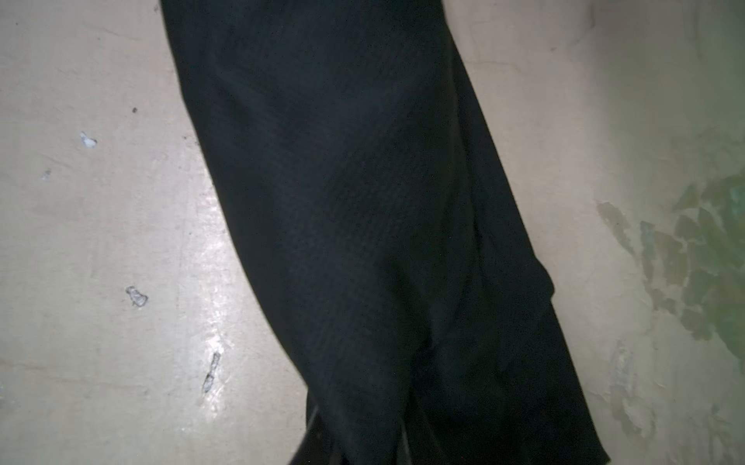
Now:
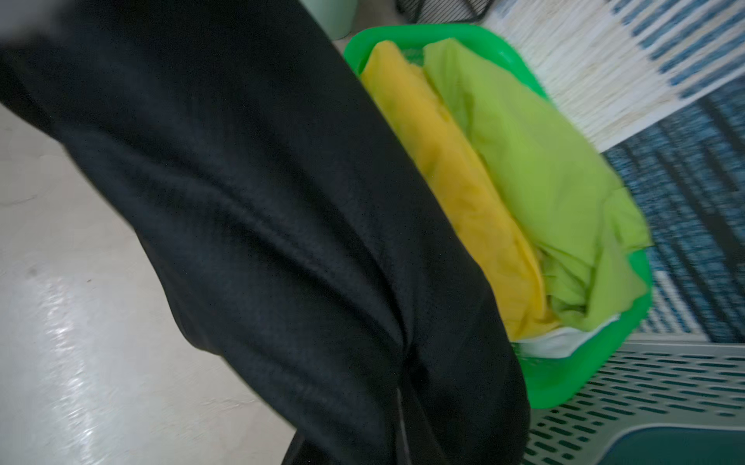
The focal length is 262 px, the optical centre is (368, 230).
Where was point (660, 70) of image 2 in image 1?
out of view
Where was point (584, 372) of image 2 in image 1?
out of view
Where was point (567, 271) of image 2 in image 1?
out of view
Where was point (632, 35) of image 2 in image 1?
out of view
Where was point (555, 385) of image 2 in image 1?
out of view
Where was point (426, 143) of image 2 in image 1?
out of view
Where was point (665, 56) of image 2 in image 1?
out of view
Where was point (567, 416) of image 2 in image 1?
out of view
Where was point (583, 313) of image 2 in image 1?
out of view
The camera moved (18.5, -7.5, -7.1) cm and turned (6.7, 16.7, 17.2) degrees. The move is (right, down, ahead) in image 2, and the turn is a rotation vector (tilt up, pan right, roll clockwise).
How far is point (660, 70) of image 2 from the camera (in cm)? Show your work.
Match in image 1: out of view, so can't triangulate
Depth ≈ 25.9 cm
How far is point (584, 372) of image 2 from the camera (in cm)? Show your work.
Match in image 1: out of view, so can't triangulate
Depth ≈ 22.6 cm
